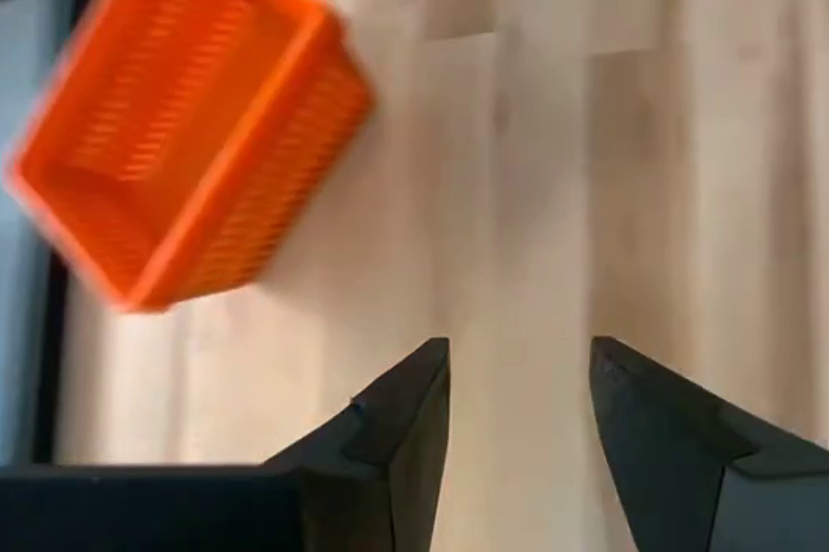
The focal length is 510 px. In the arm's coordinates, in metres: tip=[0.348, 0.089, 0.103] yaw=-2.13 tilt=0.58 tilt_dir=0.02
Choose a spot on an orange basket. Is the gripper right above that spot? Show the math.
Orange basket: at (204, 113)
Going straight down, the gripper lands at: (598, 351)
Gap right in the picture ≈ -0.218 m
Gap up in the picture ≈ 0.135 m
Picture right, in the arm's axes = (cos(yaw), sin(yaw)) = (cos(-2.13), sin(-2.13)) = (-0.531, -0.848)
Picture up, in the arm's axes = (-sin(yaw), cos(yaw)) = (0.848, -0.531)
Move = gap right × picture right + gap up × picture up = -0.218 × (-0.531, -0.848) + 0.135 × (0.848, -0.531) = (0.230, 0.113) m
Goal = tip + move = (0.348, 0.089) + (0.230, 0.113) = (0.578, 0.202) m
Distance to move = √(0.230² + 0.113²) = 0.256 m
Lined up (within 0.02 m)? 0.256 ≥ 0.02, so no
